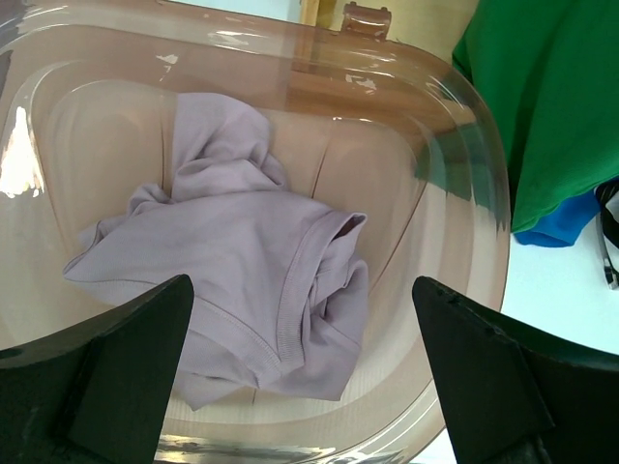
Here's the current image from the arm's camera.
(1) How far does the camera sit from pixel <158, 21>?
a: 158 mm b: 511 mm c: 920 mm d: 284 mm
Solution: d
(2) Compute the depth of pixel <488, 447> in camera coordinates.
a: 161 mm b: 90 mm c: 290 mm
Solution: b
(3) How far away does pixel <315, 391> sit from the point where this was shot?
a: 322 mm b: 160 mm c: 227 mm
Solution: a
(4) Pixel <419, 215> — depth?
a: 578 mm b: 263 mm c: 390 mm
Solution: c
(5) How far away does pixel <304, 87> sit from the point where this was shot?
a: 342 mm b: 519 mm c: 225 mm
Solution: a
